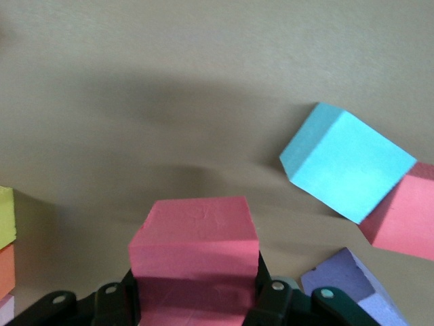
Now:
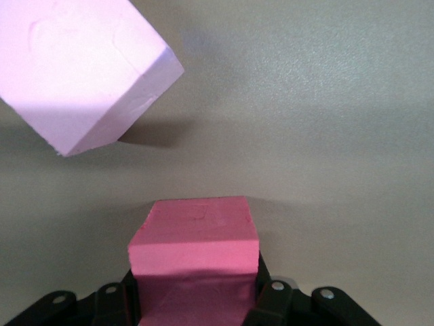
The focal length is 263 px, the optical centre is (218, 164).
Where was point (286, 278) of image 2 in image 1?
[39, 187]
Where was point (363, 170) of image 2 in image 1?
[85, 120]
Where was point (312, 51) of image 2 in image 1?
[44, 25]
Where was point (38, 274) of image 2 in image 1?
out of view
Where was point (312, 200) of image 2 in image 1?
[52, 135]
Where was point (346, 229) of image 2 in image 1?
[76, 161]
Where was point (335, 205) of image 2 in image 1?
[67, 142]
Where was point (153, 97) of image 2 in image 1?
out of view
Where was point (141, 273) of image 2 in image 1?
moved
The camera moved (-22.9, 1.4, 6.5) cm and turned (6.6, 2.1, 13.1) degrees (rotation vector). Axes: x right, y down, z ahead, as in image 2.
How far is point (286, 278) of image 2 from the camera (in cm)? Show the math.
In image 1: (39, 187)
Lens distortion: small
With the camera's turn undone = (39, 187) rotated by (-6.6, -2.1, -13.1) degrees = (34, 262)
Parallax in x = 34 - 286 = -252 px
Pixels from centre = 34 - 218 = -184 px
Depth = (focal length · move right - pixels from centre · move ahead) / parallax = (263 · (-22.9) - (-184) · 6.5) / (-252) = (-6022.7 - (-1196)) / (-252) = -4826.7 / (-252) = 19.2 cm
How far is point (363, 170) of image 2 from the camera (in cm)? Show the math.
In image 1: (85, 120)
Lens distortion: small
With the camera's turn undone = (85, 120) rotated by (-6.6, -2.1, -13.1) degrees = (70, 183)
Parallax in x = 70 - 363 = -293 px
Pixels from centre = 70 - 218 = -148 px
Depth = (focal length · move right - pixels from centre · move ahead) / parallax = (263 · (-22.9) - (-148) · 6.5) / (-293) = (-6022.7 - (-962)) / (-293) = -5060.7 / (-293) = 17.3 cm
